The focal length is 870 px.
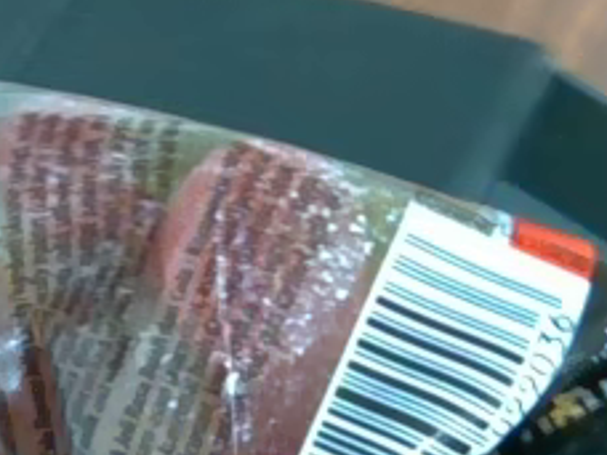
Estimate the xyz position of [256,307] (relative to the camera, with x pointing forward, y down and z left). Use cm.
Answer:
(5.9, 0.6, 0.3)

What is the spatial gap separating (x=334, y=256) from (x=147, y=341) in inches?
0.57

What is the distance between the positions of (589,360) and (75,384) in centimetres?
3.9

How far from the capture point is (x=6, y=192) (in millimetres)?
66

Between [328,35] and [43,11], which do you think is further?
[43,11]

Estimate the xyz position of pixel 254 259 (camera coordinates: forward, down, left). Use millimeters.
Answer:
(61, 2, 4)

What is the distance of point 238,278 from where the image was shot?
0.197 ft

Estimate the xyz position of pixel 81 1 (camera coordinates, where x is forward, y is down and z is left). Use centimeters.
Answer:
(34.4, -8.9, 8.9)

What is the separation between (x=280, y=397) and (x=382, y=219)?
0.015 metres

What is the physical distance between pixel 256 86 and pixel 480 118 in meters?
0.076

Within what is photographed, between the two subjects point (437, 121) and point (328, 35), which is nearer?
point (437, 121)

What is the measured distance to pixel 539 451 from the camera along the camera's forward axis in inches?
2.83

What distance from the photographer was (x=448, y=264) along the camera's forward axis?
2.49 inches

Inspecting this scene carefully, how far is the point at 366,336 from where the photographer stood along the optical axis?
60mm

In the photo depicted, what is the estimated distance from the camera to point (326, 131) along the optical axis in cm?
29.1

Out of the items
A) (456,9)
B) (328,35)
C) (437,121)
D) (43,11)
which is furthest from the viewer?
(456,9)

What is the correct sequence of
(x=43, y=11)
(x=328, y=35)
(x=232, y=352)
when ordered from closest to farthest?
(x=232, y=352) < (x=328, y=35) < (x=43, y=11)

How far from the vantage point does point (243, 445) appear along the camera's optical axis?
2.32 inches

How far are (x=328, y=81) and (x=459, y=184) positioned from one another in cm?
5.9

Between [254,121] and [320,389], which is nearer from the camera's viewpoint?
[320,389]

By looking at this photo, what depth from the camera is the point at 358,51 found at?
303mm

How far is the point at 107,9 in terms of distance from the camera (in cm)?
34.0

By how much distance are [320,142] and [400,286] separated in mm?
230
